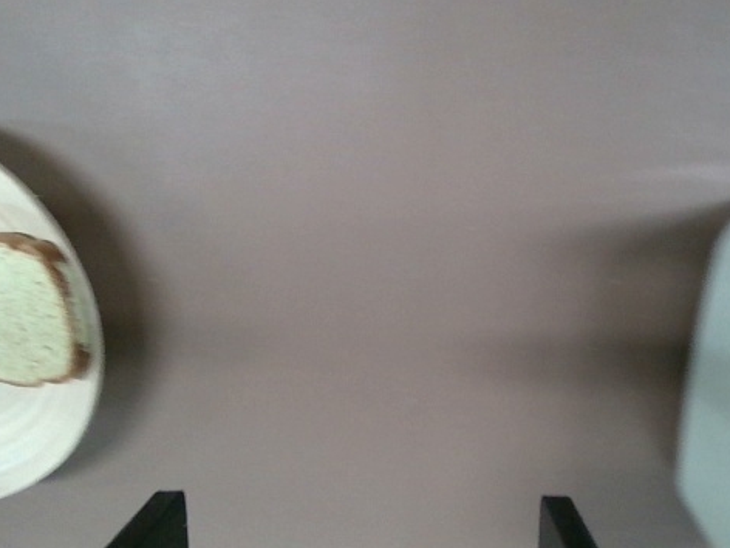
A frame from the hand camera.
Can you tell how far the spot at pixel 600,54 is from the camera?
~0.380 metres
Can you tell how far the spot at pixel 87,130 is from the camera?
~0.442 metres
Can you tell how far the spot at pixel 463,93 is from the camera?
~0.398 metres
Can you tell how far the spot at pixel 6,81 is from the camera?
~0.443 metres
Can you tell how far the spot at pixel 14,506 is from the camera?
~0.532 metres
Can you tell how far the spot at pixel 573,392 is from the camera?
~0.436 metres
